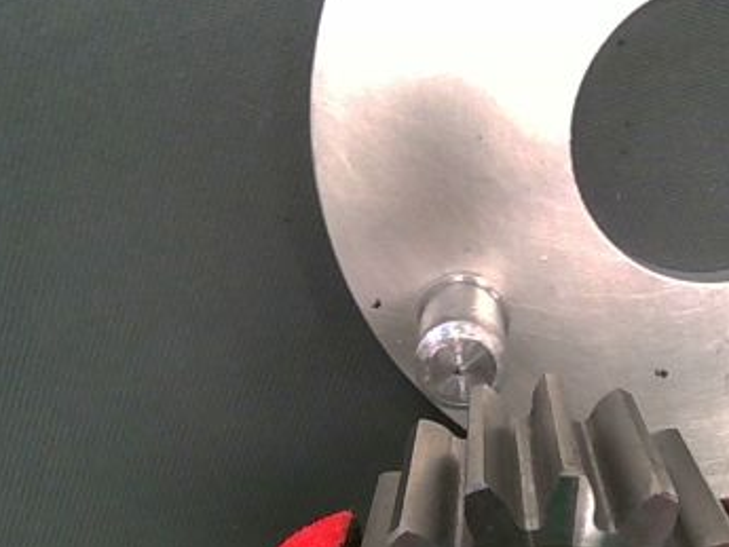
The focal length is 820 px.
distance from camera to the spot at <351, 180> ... 0.134 metres
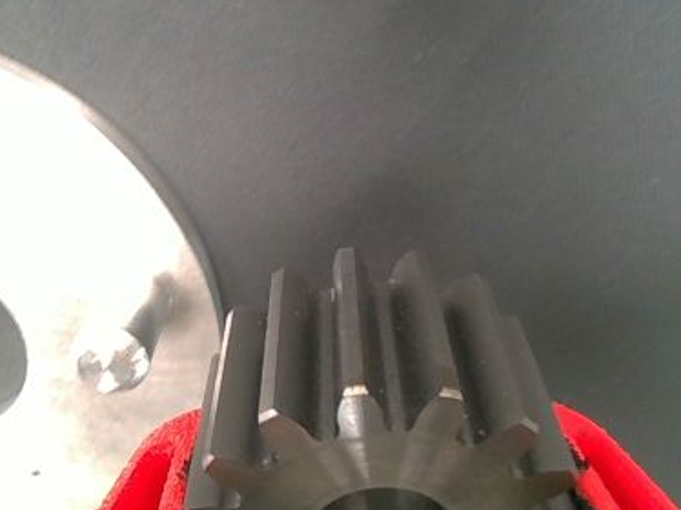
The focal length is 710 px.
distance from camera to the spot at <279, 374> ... 0.072 metres
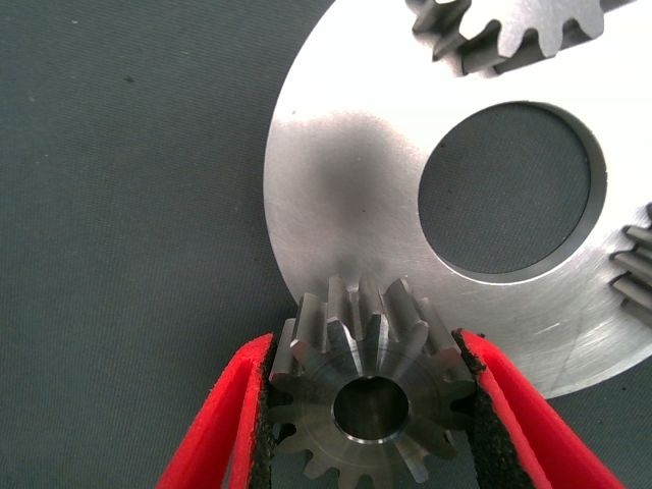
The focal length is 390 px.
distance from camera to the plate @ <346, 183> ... 0.103 metres
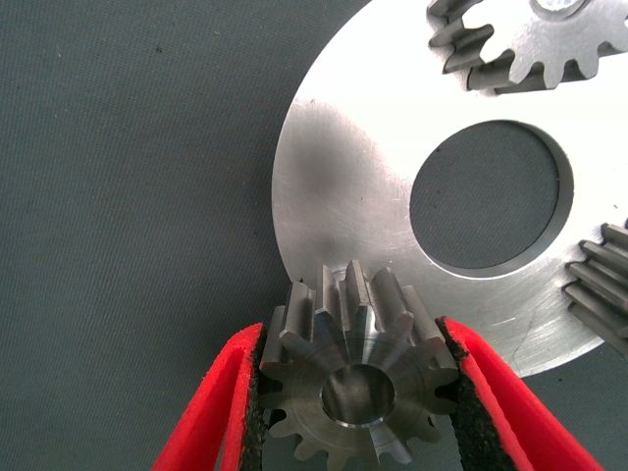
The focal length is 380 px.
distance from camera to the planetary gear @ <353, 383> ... 0.082 metres
